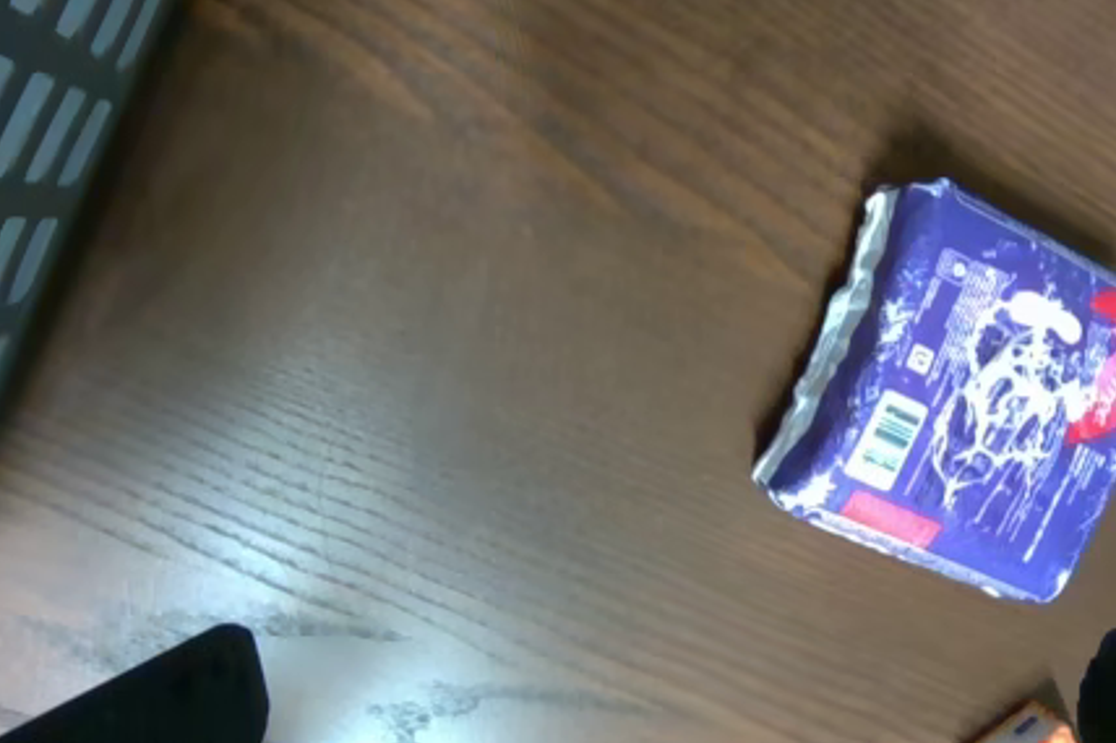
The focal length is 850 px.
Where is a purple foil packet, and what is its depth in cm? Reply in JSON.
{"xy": [994, 350], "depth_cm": 30.0}
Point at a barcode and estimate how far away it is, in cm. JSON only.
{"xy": [885, 444], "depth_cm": 29.6}
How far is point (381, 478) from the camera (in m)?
0.312
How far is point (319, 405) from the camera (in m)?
0.304
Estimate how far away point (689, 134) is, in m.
0.322
